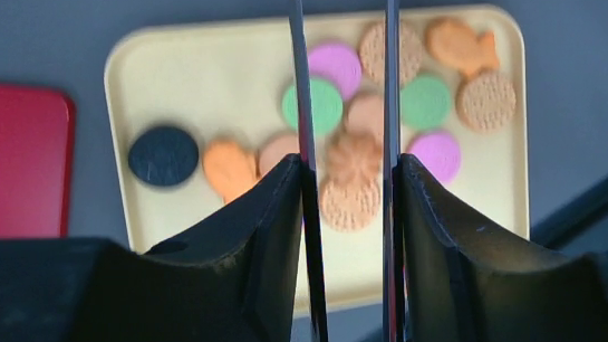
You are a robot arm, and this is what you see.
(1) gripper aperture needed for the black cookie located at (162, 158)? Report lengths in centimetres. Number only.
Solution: 4.6
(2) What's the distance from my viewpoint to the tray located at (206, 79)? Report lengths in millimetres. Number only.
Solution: 311
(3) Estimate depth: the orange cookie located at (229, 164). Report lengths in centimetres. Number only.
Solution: 30.5
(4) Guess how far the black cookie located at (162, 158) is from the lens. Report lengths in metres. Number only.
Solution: 0.301
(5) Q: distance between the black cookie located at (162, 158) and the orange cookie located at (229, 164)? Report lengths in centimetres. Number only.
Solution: 4.6
